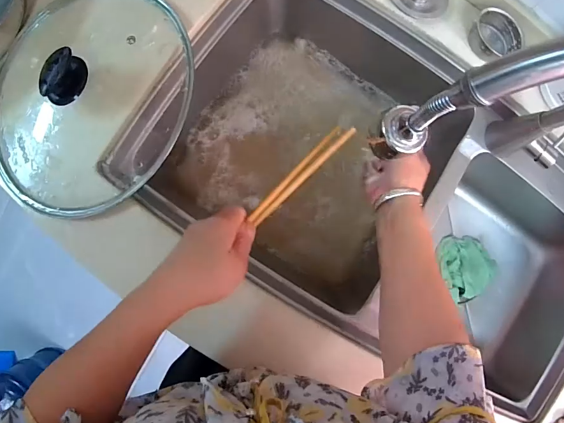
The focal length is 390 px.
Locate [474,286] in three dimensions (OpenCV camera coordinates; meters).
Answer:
(0.335, 0.138, 0.622)

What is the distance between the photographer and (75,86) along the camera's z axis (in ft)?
1.281

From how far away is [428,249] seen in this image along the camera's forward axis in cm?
39.0

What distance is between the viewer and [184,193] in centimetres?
61.5

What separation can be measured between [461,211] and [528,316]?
0.248 metres

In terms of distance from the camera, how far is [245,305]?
0.436m

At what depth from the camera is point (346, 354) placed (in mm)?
441

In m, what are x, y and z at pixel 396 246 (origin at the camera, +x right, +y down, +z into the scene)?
(0.121, 0.038, 0.405)

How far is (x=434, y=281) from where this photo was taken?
1.230ft

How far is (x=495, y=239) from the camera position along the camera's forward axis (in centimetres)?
64.9

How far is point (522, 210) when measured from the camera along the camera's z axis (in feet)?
2.065

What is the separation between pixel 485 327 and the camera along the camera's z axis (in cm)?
63.8

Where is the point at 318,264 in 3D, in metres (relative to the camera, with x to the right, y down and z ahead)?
(0.054, 0.081, 0.592)
